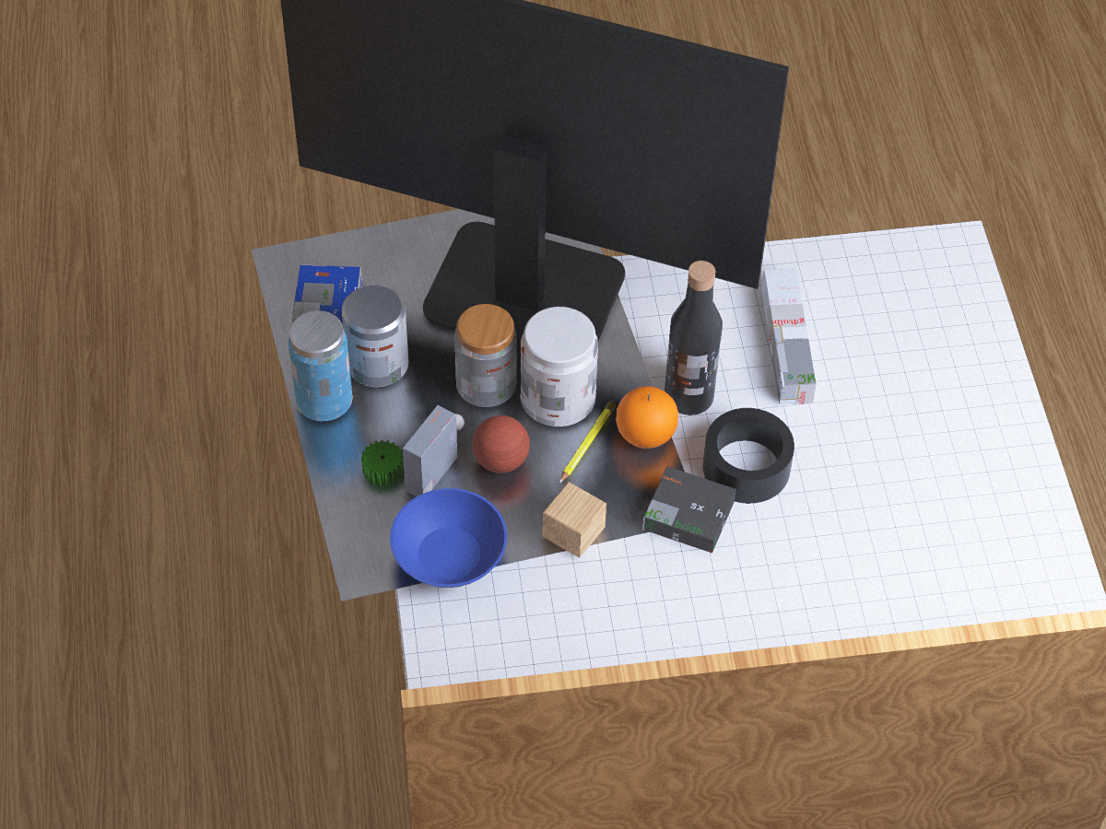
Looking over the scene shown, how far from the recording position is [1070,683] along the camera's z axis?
237.0cm

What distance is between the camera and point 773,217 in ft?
13.216

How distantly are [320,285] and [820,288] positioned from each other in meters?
0.618

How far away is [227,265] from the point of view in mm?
3945

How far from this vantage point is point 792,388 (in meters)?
2.667

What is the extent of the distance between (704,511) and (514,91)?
52.0cm

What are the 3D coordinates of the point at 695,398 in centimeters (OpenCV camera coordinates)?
(16.7, -1.9, 265.5)

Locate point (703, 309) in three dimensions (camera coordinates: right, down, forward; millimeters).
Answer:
(170, -119, 2544)

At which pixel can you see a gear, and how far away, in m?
(382,462), 2.608 m

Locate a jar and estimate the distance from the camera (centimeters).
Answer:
[558,367], 257.5 centimeters

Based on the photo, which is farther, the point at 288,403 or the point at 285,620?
the point at 288,403

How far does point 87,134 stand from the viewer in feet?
13.534

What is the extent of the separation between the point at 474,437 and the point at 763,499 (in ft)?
1.120

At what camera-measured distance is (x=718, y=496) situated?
258.1 cm

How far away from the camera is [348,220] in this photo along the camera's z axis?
4.010 metres

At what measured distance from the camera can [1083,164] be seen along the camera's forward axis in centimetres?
411.5

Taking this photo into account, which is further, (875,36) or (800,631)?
(875,36)

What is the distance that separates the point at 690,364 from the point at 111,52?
6.623 feet

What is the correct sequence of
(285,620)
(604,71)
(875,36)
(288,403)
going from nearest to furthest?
(604,71) → (285,620) → (288,403) → (875,36)
